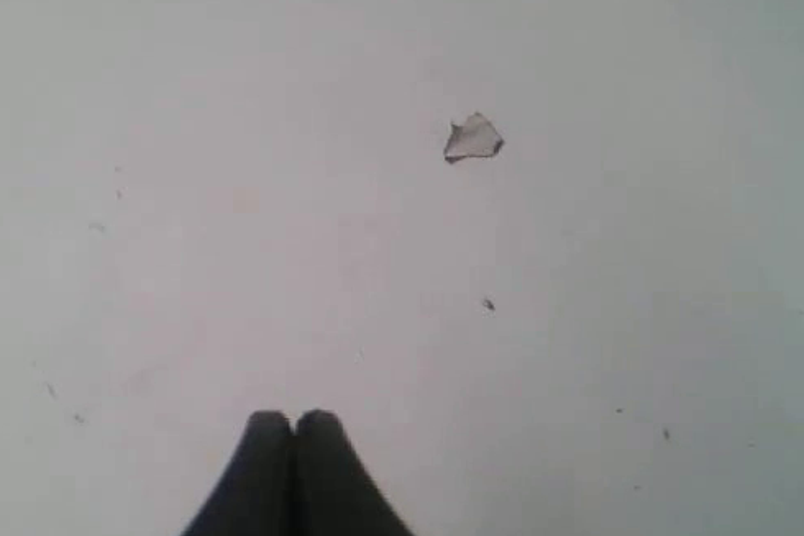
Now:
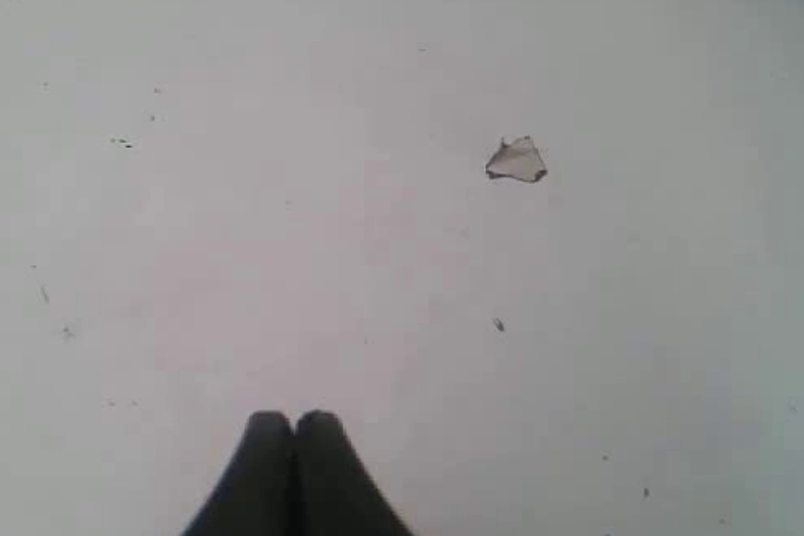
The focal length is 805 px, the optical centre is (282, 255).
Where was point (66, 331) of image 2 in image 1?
[76, 419]
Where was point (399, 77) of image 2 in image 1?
[343, 89]
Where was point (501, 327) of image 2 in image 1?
[490, 306]
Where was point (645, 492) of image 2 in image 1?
[663, 437]
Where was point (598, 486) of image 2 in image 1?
[614, 442]
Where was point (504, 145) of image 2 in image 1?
[456, 127]
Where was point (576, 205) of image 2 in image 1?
[539, 167]
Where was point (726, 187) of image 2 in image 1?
[684, 109]
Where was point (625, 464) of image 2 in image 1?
[638, 414]
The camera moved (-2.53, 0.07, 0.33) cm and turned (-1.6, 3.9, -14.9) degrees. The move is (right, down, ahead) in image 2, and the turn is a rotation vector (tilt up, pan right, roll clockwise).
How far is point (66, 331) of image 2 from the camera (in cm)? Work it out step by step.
In image 1: (76, 419)
Lens distortion: small
With the camera's turn undone = (76, 419) rotated by (1.6, -3.9, 14.9) degrees = (-15, 333)
Disparity in x = -15 − 66 = -81 px
Pixels from centre = -15 − 282 = -297 px
Depth = (focal length × move right − pixels from centre × move ahead) / disparity = (805 × (-2.53) − (-297) × 0.33) / (-81) = (-2036.65 − (-98.01)) / (-81) = -1938.64 / (-81) = 23.9 cm
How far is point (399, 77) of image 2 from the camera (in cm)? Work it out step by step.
In image 1: (343, 89)
Lens distortion: small
With the camera's turn undone = (343, 89) rotated by (1.6, -3.9, 14.9) degrees = (332, 81)
Disparity in x = 332 − 399 = -67 px
Pixels from centre = 332 − 282 = 50 px
Depth = (focal length × move right − pixels from centre × move ahead) / disparity = (805 × (-2.53) − 50 × 0.33) / (-67) = (-2036.65 − 16.5) / (-67) = -2053.15 / (-67) = 30.6 cm
